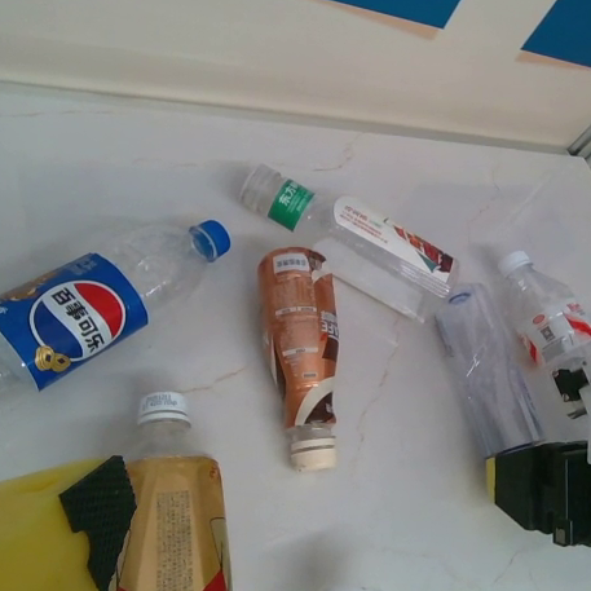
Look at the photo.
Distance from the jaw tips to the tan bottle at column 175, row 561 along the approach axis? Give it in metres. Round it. 0.10 m
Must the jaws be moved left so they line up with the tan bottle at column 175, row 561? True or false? true
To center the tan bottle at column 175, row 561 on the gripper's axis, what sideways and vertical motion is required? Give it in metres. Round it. left: 0.10 m / down: 0.16 m
